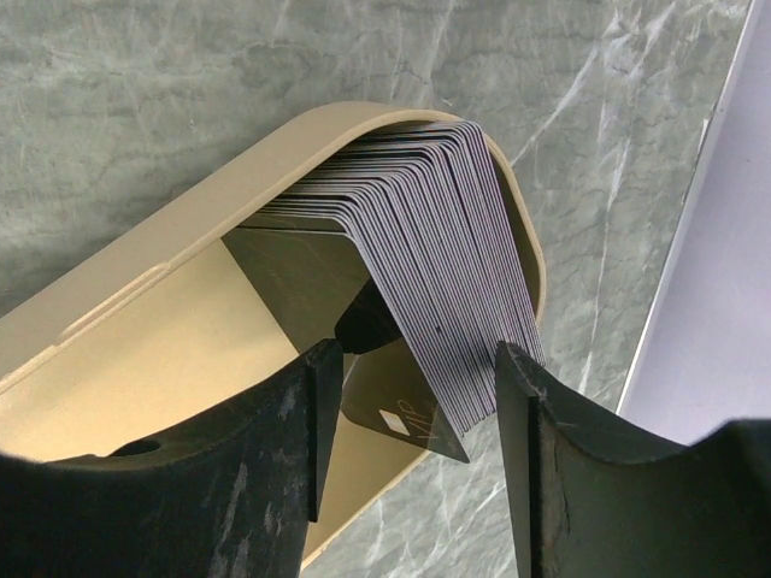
From the wrist camera, does the tan oval tray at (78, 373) show up left or right of the gripper?
=> Left.
